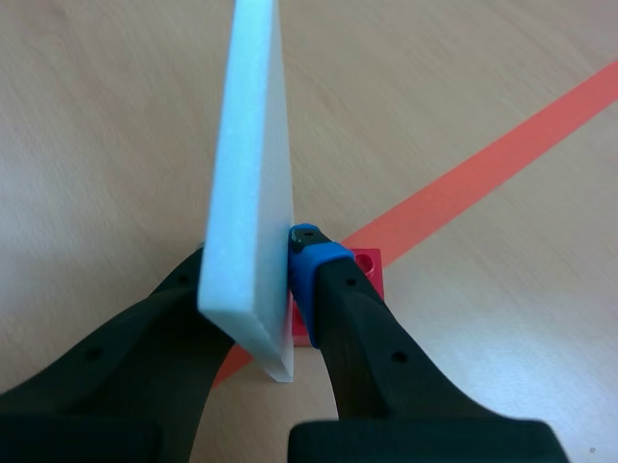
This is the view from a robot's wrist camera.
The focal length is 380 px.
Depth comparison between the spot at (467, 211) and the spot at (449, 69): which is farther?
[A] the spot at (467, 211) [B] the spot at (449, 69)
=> B
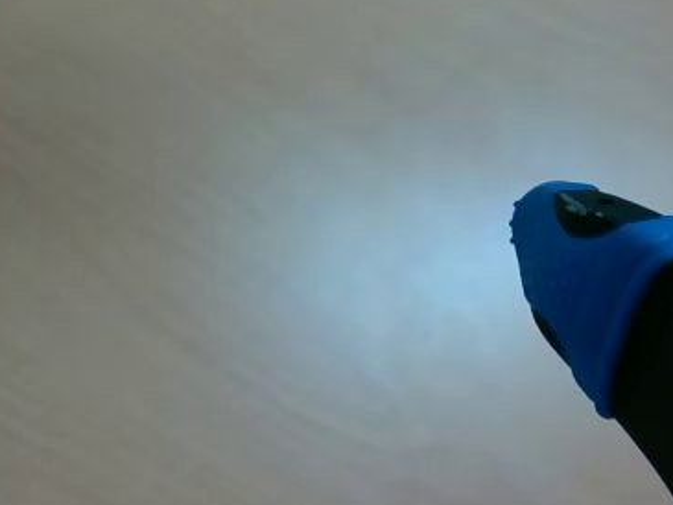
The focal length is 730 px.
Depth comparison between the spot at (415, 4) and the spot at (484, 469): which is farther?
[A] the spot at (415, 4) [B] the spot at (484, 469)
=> A
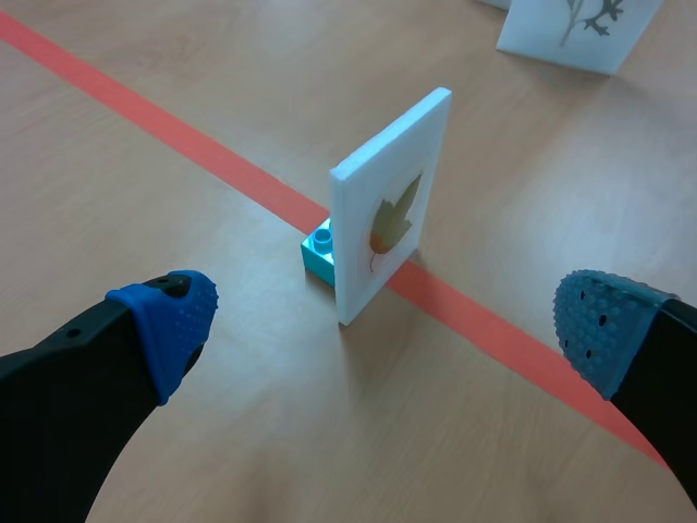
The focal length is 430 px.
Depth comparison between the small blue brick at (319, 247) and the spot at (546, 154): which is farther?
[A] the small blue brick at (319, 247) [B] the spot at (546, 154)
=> B
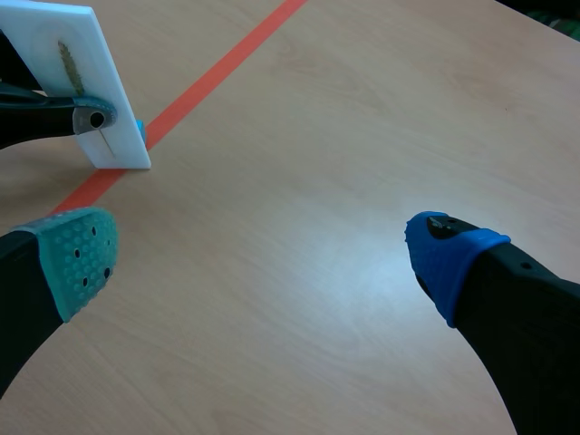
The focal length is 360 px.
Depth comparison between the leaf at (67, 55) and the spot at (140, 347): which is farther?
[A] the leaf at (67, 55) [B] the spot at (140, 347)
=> B
